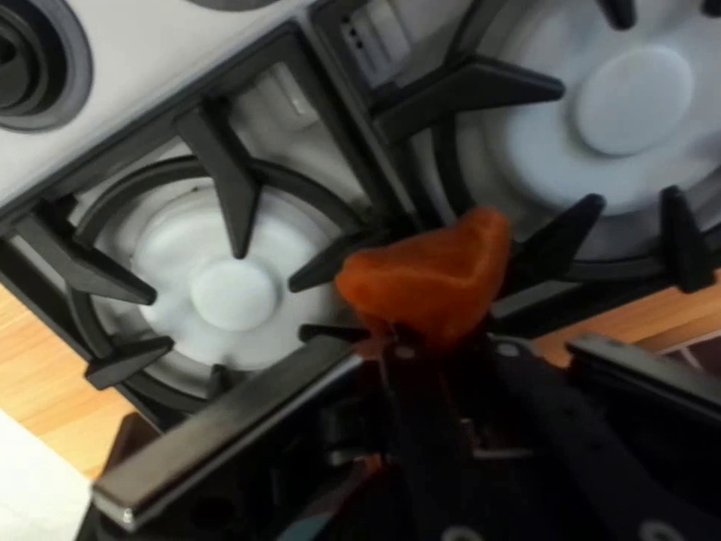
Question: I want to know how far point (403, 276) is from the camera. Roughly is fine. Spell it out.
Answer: Thirteen centimetres

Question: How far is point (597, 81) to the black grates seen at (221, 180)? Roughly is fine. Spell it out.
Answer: Eleven centimetres

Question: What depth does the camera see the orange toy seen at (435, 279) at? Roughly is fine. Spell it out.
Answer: Thirteen centimetres

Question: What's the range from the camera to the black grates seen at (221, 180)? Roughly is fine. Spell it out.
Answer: Sixteen centimetres

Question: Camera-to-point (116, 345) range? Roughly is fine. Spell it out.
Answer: Twenty centimetres

